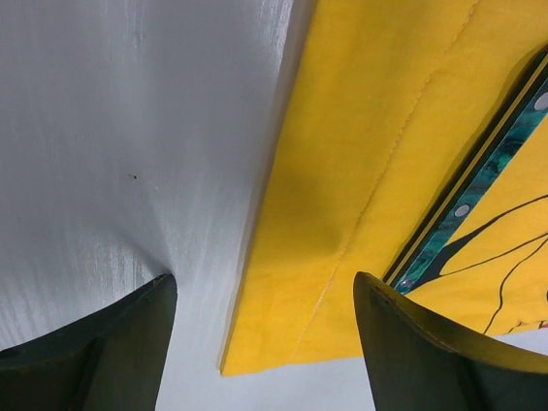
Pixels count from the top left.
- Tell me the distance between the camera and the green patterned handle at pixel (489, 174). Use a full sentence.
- The distance from the camera to the green patterned handle at pixel (489, 174) comes out to 5.4 inches.
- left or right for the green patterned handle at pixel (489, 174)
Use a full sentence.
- The side of the gripper that the green patterned handle at pixel (489, 174) is on is the right.
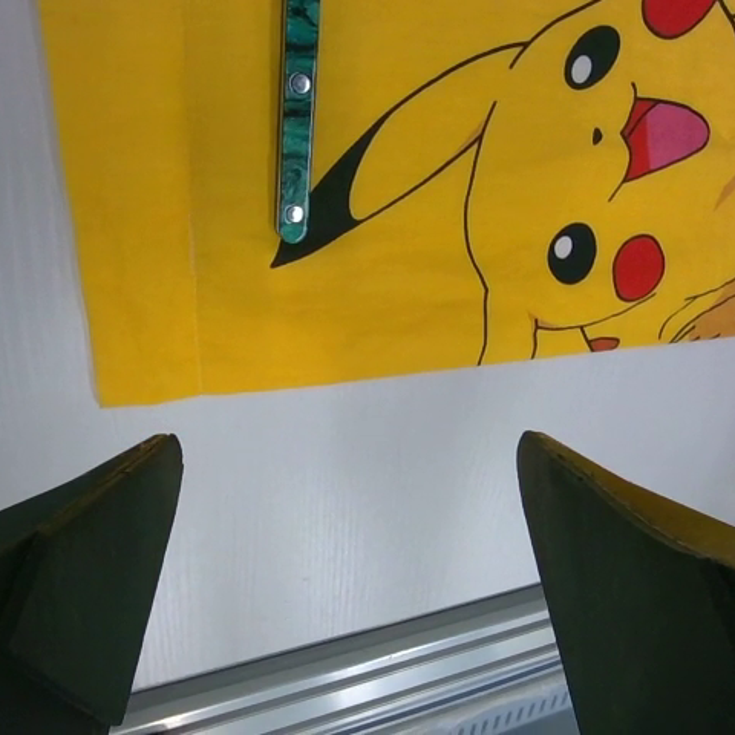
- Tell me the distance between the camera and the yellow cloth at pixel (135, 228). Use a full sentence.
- The distance from the camera to the yellow cloth at pixel (135, 228) comes out to 8.5 inches.
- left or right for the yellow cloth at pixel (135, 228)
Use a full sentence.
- The side of the gripper that the yellow cloth at pixel (135, 228) is on is the left.
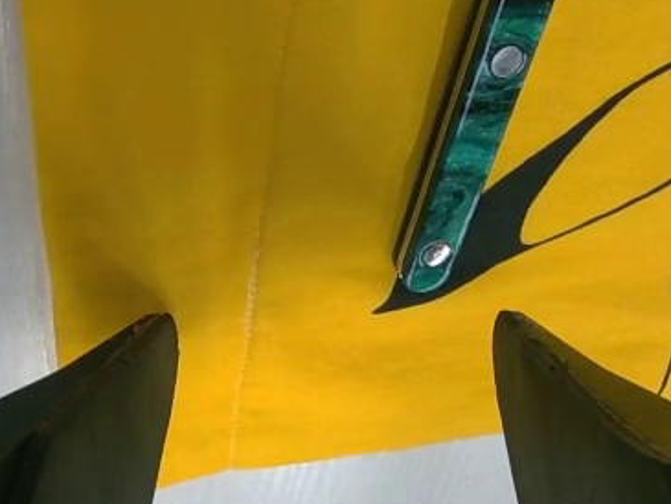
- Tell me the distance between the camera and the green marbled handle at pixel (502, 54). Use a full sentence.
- The distance from the camera to the green marbled handle at pixel (502, 54) comes out to 5.1 inches.
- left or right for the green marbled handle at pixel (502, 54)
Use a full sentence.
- The side of the gripper that the green marbled handle at pixel (502, 54) is on is the right.
